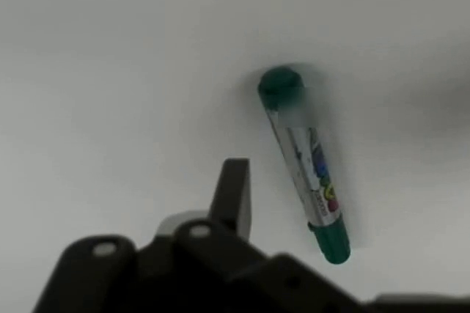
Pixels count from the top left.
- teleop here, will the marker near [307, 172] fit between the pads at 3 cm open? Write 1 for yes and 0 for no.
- 1
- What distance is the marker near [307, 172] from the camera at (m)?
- ~0.249 m
